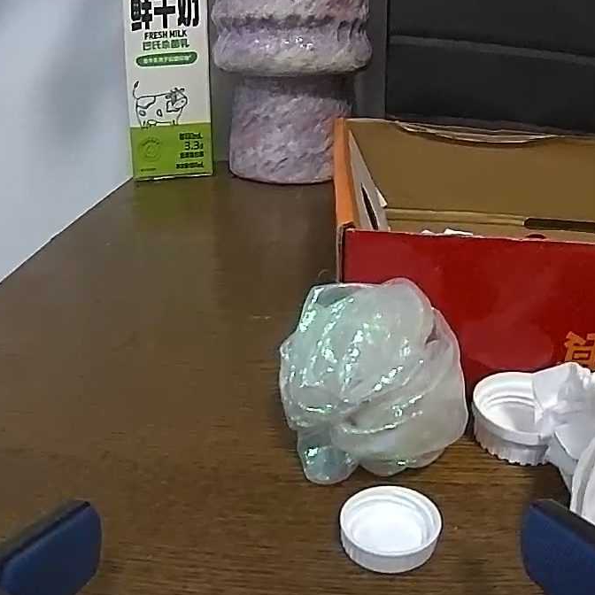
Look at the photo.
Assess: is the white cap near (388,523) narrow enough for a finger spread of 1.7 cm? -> Nope.
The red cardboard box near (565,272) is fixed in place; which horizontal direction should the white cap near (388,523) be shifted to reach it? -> right
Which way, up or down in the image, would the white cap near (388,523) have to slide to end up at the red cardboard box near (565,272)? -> up
